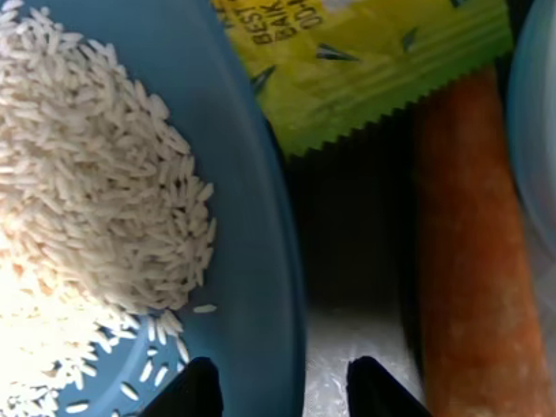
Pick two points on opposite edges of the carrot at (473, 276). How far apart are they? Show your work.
Real span: about 2.2 cm
Endpoints: (418, 286), (529, 266)
Apparent span = sqrt((529 - 418)^2 + (286 - 266)^2) = 113 px
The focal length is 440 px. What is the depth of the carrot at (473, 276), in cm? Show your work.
Depth = focal length * real span / apparent span = 440 * 2.2 / 113 = 8.6 cm
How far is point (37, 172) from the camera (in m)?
0.110
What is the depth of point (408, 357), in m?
0.115
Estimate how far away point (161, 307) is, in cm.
11.7
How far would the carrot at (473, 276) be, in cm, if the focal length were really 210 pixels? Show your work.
Depth = focal length * real span / apparent span = 210 * 2.2 / 113 = 4.1 cm
